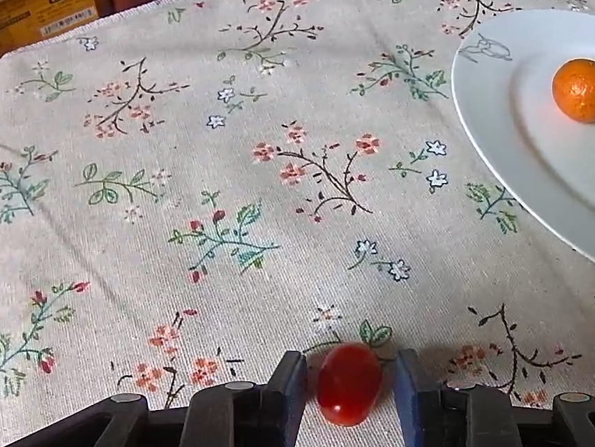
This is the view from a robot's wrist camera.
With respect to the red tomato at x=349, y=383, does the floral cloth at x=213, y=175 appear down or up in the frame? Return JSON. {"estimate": "up"}
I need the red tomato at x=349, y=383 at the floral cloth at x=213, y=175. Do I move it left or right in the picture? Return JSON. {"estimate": "left"}
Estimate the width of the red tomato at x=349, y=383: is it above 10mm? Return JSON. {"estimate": true}
